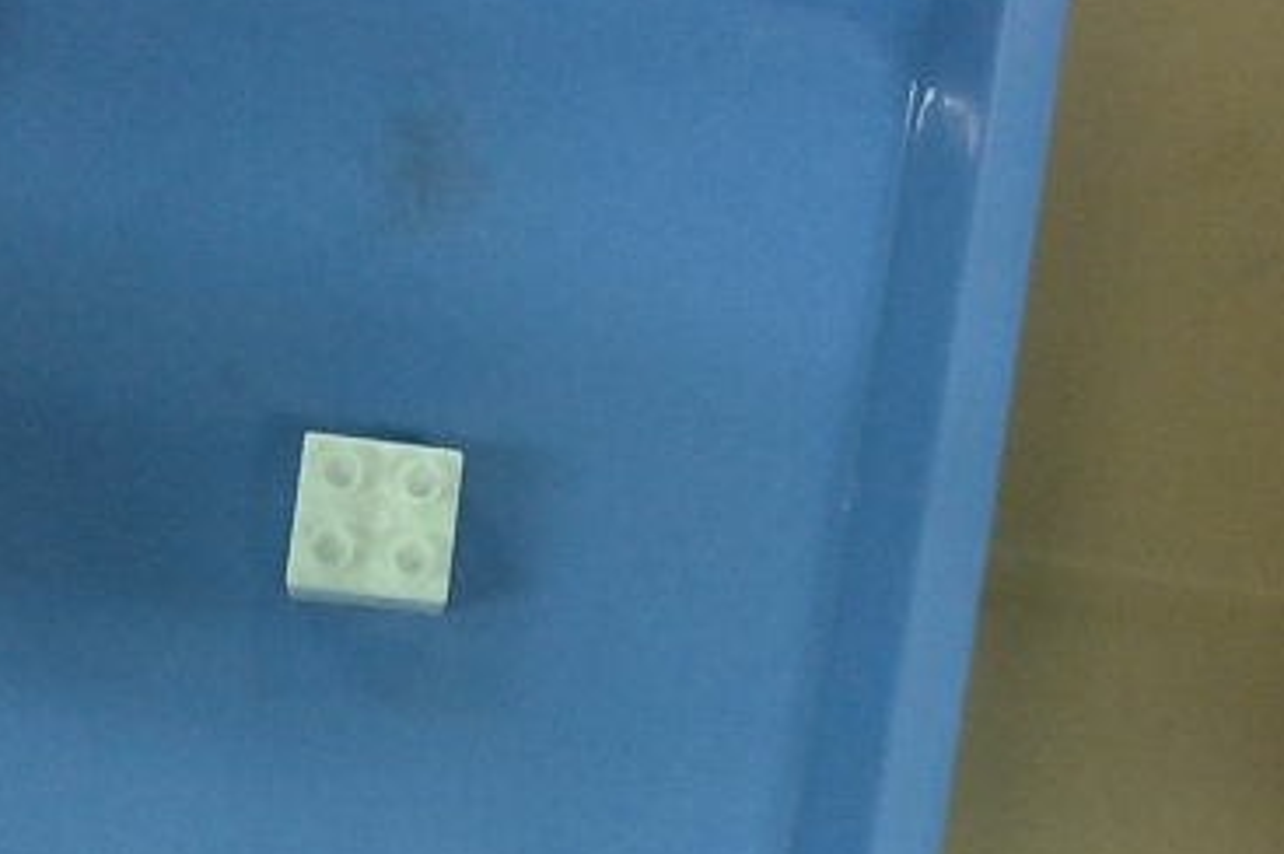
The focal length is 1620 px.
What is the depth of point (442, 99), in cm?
37.1
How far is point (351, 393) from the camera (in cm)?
36.0
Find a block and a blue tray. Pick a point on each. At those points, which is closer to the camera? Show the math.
Block: pixel (376, 505), depth ≈ 33.7 cm
Blue tray: pixel (561, 120), depth ≈ 37.5 cm
Compare the depths: 33.7 < 37.5
Closer to the camera: block
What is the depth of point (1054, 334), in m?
0.39
